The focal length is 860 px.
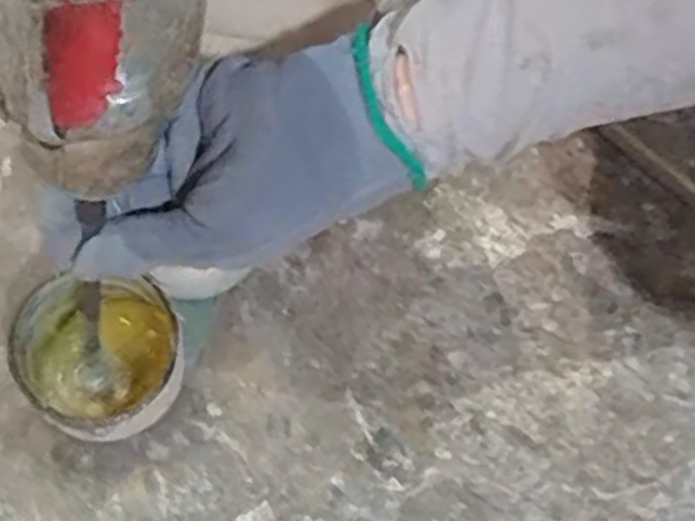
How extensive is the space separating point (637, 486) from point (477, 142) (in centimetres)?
25.7

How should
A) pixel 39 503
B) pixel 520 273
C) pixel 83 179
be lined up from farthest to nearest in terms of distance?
1. pixel 520 273
2. pixel 39 503
3. pixel 83 179

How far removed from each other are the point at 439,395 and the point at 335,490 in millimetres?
76

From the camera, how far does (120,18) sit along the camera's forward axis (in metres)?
0.208

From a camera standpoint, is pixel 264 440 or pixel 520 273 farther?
pixel 520 273

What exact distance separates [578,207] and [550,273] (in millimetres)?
45

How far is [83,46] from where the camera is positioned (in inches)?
8.35

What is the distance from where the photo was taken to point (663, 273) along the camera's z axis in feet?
1.692

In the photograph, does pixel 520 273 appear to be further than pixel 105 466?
Yes

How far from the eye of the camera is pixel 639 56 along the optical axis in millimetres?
286

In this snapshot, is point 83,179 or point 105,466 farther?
point 105,466

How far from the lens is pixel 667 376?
0.491 meters

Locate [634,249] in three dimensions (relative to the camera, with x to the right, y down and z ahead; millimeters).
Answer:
(162, -6, 516)

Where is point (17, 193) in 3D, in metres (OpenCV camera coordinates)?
(-0.191, -0.039, 0.474)

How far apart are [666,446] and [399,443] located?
0.142 m

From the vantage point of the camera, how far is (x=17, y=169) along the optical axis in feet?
1.569

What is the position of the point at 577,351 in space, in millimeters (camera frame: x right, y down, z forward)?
(123, 50, 489)

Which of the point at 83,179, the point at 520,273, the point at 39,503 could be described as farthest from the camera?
the point at 520,273

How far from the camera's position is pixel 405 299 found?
0.485 meters

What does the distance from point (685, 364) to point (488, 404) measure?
112 mm

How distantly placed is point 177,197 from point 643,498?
298 mm

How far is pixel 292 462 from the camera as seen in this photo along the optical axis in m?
0.446

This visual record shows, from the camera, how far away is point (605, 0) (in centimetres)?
28.7
